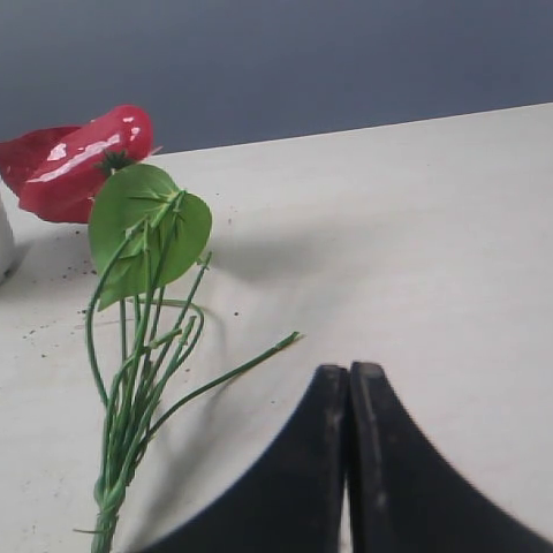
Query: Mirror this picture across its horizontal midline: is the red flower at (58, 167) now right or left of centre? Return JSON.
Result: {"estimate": "left"}
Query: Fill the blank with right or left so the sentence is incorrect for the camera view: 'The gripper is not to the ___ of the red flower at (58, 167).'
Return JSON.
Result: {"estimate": "right"}
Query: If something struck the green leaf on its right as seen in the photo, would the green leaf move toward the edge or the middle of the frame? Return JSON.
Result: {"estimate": "the edge"}
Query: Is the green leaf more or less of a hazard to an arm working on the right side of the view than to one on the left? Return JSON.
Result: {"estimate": "less"}
